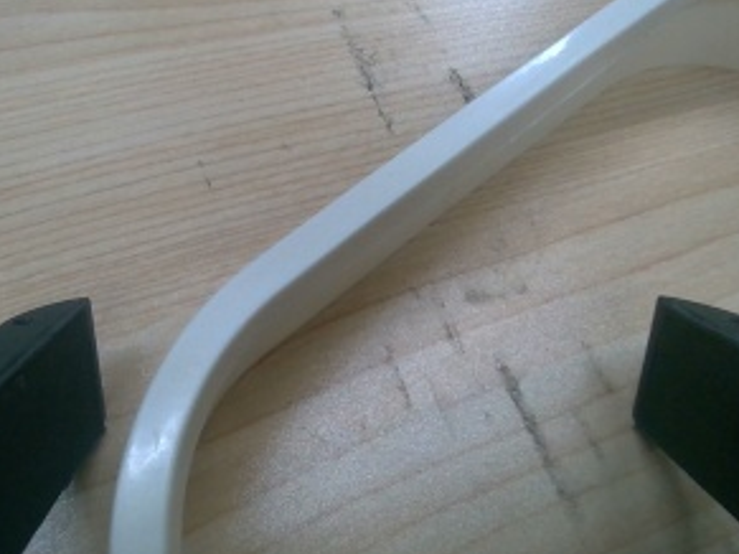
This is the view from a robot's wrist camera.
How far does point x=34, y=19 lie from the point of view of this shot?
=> 13.4 cm
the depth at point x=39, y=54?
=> 12.9 cm
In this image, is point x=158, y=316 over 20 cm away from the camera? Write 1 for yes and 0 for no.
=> 0
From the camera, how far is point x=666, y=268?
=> 11.7 cm
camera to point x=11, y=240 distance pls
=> 10.6 cm
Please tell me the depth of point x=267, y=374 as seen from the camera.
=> 9.9 cm
